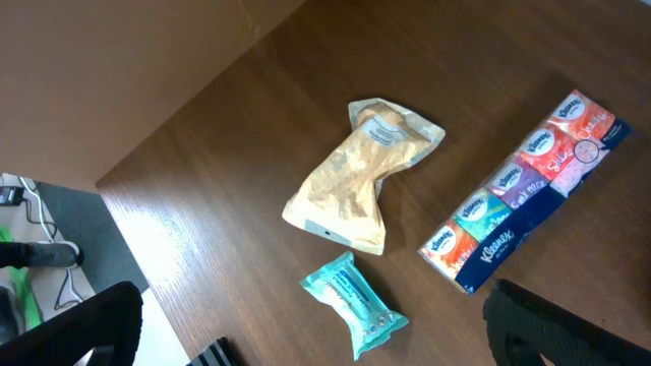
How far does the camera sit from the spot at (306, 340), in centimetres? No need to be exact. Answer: Approximately 44cm
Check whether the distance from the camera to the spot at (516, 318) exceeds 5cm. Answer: Yes
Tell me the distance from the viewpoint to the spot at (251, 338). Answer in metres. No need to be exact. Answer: Approximately 0.45m
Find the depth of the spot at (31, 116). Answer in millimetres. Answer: Approximately 421mm
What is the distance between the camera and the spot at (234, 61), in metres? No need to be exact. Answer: Approximately 0.57m
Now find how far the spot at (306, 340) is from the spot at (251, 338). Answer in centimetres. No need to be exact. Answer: Approximately 8cm
